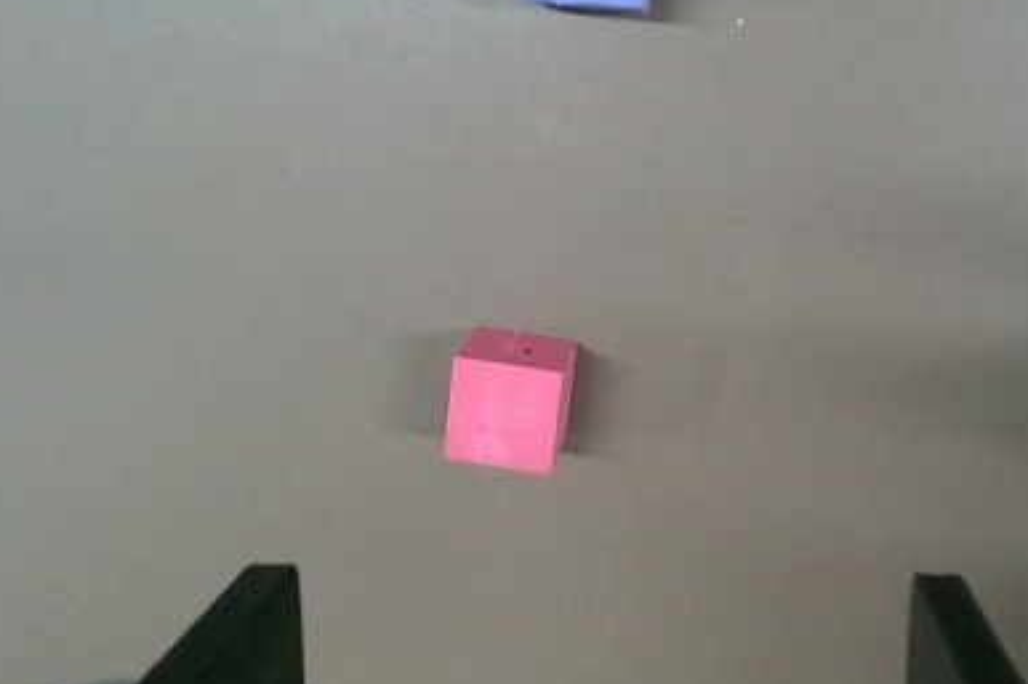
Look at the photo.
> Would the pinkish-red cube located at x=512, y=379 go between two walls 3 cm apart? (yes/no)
No.
